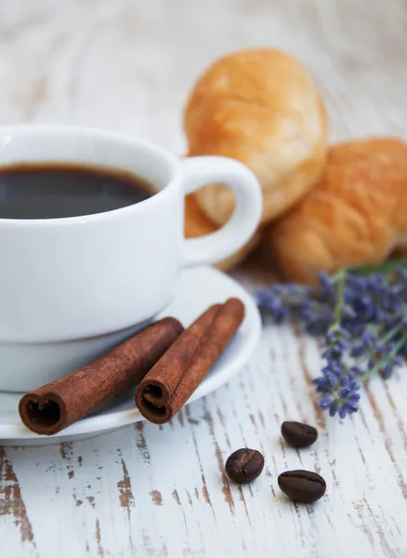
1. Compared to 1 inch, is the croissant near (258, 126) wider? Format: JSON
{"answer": true}
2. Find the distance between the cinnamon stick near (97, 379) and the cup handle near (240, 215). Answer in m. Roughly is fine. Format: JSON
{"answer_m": 0.08}
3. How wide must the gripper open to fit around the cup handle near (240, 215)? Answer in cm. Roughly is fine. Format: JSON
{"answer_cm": 2}
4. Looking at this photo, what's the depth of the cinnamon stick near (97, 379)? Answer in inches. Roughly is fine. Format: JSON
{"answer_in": 13}
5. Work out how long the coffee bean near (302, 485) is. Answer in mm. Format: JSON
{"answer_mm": 12}
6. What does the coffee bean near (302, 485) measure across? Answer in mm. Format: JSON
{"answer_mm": 8}
